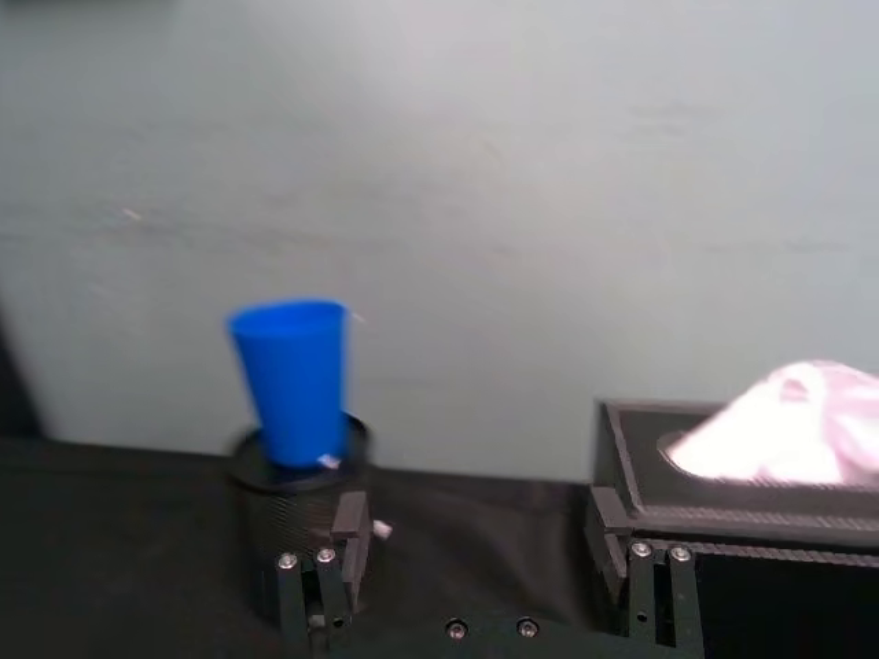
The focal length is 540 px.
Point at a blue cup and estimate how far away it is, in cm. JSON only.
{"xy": [289, 342], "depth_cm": 26.8}
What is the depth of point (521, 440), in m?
0.73
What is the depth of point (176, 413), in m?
0.84
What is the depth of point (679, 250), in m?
0.61
